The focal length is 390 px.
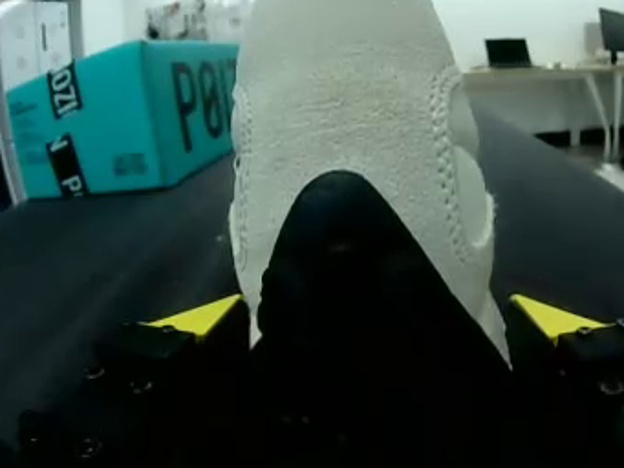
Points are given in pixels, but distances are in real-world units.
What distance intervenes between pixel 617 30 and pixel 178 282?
3420 millimetres

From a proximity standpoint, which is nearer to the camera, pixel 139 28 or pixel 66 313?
pixel 66 313

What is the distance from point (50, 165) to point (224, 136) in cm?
25.0

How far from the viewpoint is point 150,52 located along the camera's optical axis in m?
0.34

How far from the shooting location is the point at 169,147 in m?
0.39

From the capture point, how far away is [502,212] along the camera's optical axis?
8.64 inches

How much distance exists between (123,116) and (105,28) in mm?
3608

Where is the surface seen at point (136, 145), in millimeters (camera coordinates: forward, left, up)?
(374, 190, 85)

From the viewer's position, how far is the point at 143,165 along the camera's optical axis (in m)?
0.38

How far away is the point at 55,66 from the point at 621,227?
362.9 cm

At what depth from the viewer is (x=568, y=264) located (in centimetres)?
15.4

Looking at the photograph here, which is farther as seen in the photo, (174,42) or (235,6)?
(235,6)

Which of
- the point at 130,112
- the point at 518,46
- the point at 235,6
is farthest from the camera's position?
the point at 235,6

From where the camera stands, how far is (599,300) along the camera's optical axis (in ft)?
0.41

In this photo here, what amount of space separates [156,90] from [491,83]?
3101 millimetres

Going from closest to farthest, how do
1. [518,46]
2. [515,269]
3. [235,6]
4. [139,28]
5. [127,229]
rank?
1. [515,269]
2. [127,229]
3. [518,46]
4. [235,6]
5. [139,28]

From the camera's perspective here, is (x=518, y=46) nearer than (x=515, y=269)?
No

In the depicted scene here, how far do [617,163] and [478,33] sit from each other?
1.55 meters

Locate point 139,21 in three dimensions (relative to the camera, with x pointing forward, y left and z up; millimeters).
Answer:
(3149, 1812, 1975)

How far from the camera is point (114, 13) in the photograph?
301.6cm

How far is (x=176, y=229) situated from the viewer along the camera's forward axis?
0.926 feet

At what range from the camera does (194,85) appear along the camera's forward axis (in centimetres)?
43.3

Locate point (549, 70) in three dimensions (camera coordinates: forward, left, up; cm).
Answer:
(203.8, -156.6, 105.3)
